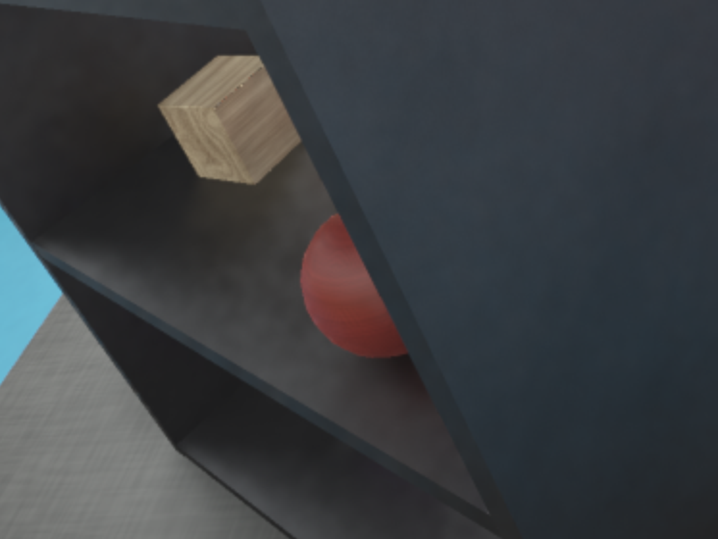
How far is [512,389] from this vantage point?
11.48 inches

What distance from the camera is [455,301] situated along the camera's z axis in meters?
0.27

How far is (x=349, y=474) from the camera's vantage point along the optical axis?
24.75 inches

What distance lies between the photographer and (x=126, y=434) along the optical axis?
0.77 metres

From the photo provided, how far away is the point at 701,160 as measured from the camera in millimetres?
326

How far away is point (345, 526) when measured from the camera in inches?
23.55

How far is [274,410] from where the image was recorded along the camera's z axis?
702 mm

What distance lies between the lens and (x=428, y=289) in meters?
0.26

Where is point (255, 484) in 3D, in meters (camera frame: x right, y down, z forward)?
(-0.067, 0.138, 0.655)

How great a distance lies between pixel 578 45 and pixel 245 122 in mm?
295

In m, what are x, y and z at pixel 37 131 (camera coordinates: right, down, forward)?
(-0.194, -0.083, 0.595)

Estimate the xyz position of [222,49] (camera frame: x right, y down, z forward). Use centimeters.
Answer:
(-9.2, -14.8, 65.9)

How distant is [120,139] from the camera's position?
24.80 inches
